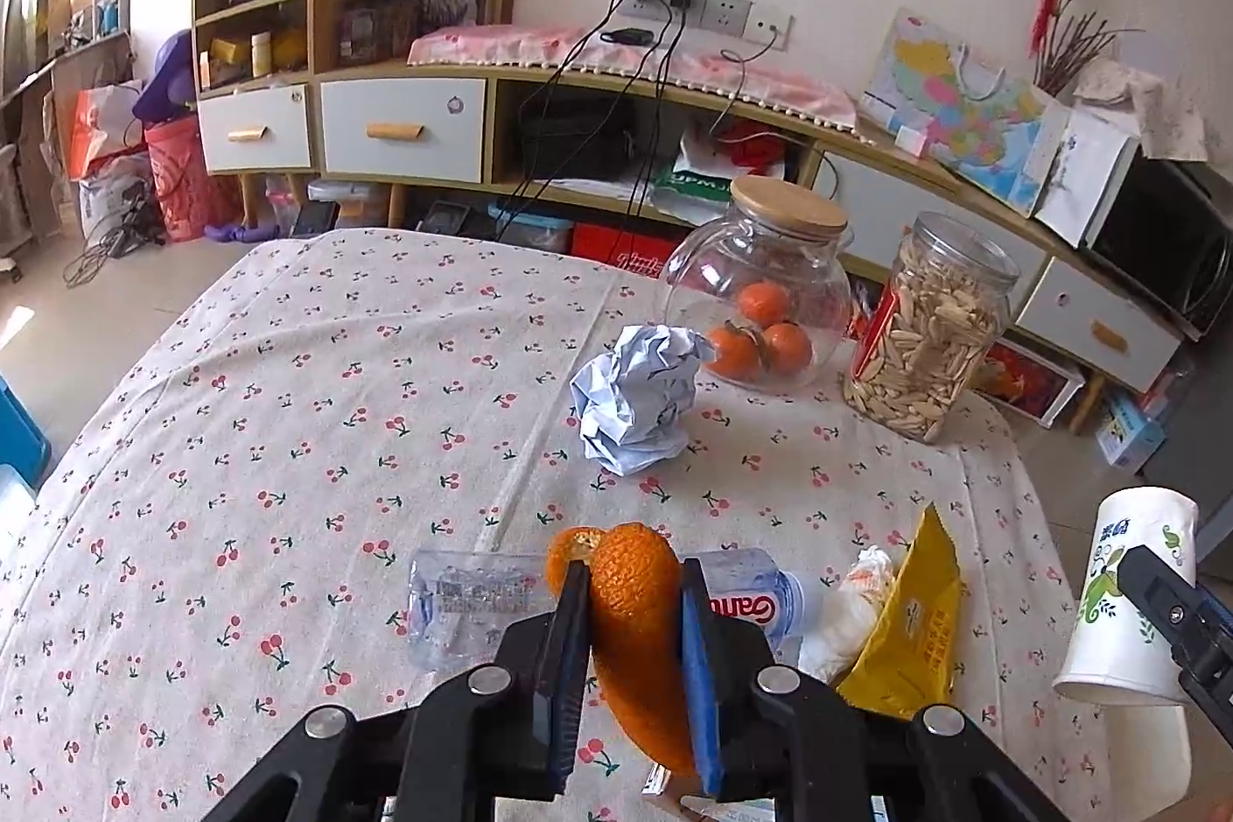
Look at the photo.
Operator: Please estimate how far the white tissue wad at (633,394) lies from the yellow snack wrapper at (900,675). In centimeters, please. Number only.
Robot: 20
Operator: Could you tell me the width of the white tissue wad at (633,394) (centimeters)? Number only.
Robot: 7
